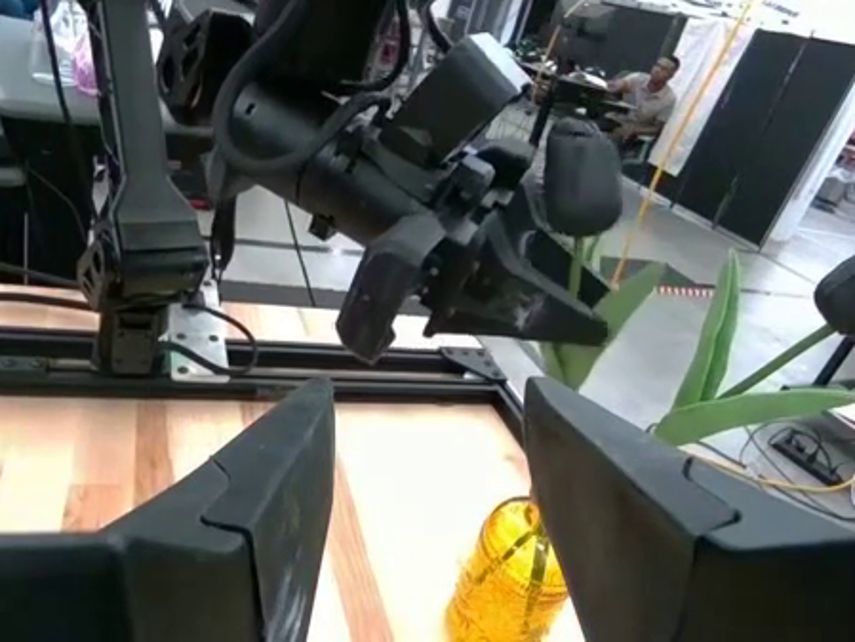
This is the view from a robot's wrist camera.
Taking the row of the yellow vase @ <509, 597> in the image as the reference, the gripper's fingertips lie above it.
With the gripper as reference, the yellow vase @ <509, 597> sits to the right.
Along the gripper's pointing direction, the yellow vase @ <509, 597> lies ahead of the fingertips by 7.6 in.
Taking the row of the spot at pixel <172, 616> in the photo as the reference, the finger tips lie above it.
